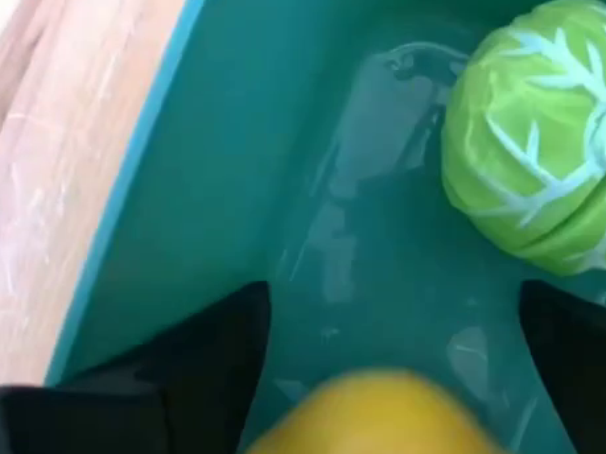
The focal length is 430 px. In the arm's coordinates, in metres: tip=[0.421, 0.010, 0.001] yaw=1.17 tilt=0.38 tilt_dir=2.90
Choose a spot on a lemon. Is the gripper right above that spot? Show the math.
Lemon: pixel (370, 415)
Going straight down, the gripper lands at: (394, 294)
Error right in the image: about -0.005 m
Error up in the image: about -0.018 m
Image right, in the arm's axes = (cos(yaw), sin(yaw)) = (cos(1.17), sin(1.17)) = (0.390, 0.921)
Image up, in the arm's axes = (-sin(yaw), cos(yaw)) = (-0.921, 0.390)
Move = error right * image right + error up * image up = -0.005 * (0.390, 0.921) + (-0.018) * (-0.921, 0.390) = (0.015, -0.012) m
Goal = tip + move = (0.421, 0.010) + (0.015, -0.012) = (0.436, -0.002) m
Length of the move = sqrt(0.015^2 + (-0.012)^2) = 0.019 m
Lined up (within 0.02 m)? 0.019 < 0.02, so yes
